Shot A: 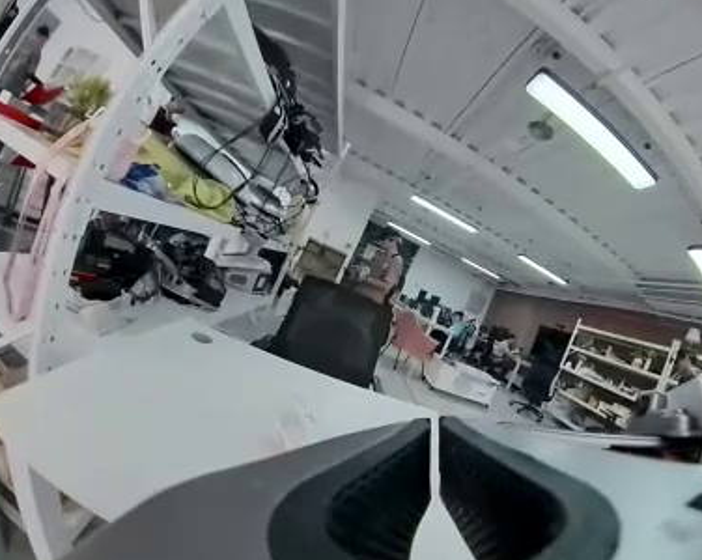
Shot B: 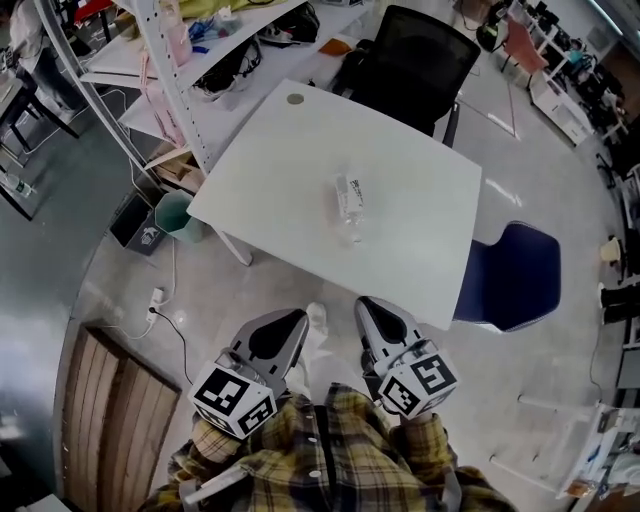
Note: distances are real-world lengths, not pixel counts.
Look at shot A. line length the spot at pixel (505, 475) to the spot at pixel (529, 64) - 2.36 metres
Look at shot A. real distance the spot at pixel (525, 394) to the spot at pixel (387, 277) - 3.57 metres
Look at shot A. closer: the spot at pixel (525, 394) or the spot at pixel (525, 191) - the spot at pixel (525, 191)
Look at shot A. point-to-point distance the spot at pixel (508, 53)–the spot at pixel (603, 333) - 4.20 metres
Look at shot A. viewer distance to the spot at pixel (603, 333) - 3.21 metres
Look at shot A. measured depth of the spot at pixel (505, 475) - 0.06 metres
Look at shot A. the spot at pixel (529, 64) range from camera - 1.40 metres
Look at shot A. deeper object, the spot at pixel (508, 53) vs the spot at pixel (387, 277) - the spot at pixel (387, 277)
